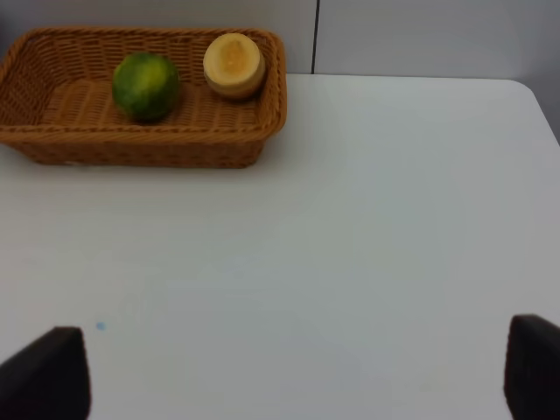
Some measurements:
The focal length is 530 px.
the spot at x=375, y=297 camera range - 433 millimetres
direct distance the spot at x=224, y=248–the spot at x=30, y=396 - 372 millimetres
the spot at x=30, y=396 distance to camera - 95 millimetres
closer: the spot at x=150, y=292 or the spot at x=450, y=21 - the spot at x=150, y=292
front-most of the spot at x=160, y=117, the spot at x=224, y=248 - the spot at x=224, y=248
